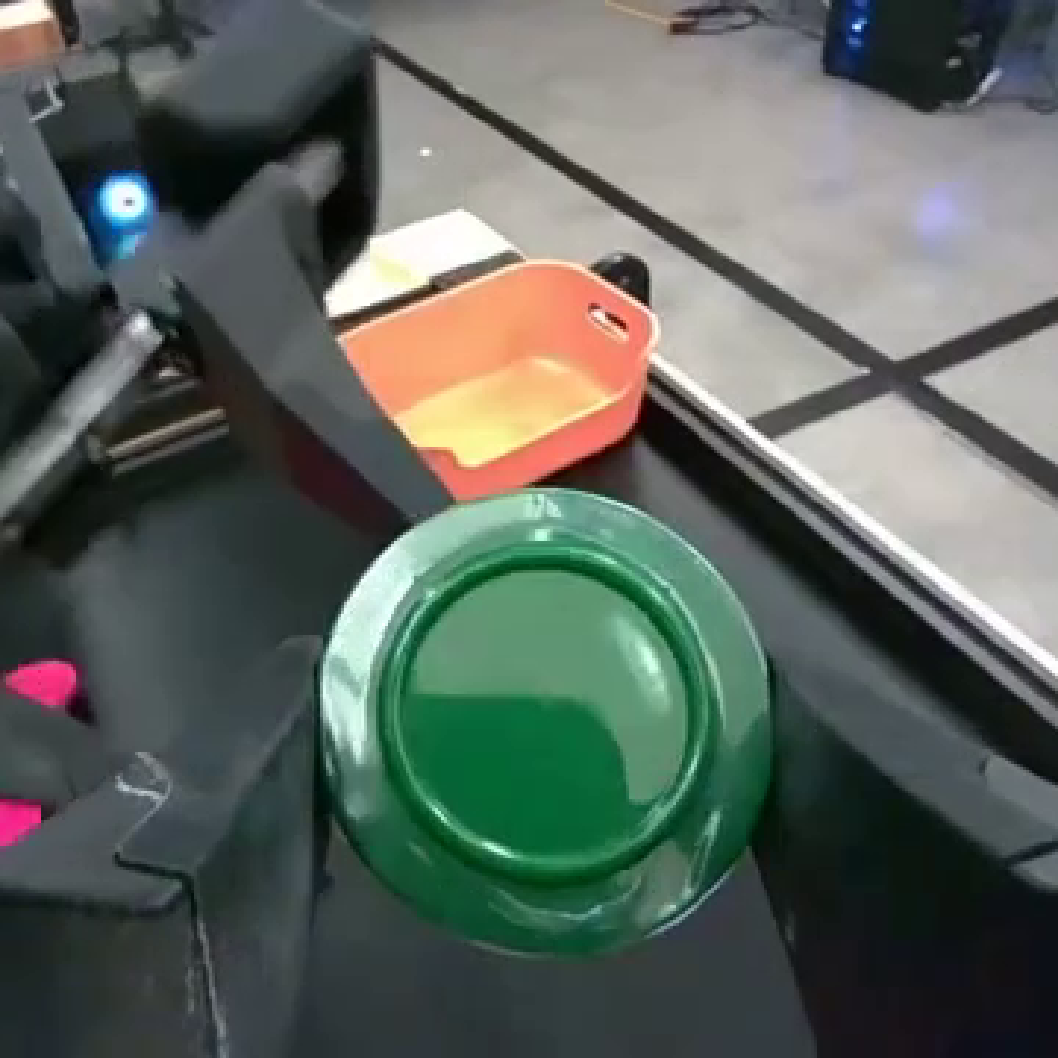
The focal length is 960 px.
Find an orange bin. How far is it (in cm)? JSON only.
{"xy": [501, 368], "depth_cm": 53.3}
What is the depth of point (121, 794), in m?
0.07
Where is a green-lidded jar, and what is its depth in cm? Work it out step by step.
Pixel: (545, 689)
Opposite edges: (546, 492), (546, 953)
Size in the image = 953 - 492 = 461 px
Actual size ~ 4.4 cm
Depth = focal length * actual size / size in the image = 960 * 4.4 / 461 = 9.2 cm
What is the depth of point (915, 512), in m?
1.61
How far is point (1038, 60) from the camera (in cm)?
275.6
